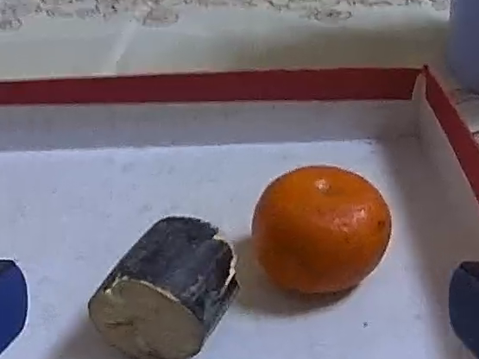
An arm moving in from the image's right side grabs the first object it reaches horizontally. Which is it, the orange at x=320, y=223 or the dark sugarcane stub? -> the orange
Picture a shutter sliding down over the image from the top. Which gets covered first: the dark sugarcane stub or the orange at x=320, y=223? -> the orange
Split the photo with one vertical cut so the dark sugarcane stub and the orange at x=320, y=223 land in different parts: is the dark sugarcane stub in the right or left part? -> left
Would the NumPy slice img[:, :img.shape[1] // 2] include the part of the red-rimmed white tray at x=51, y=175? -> yes
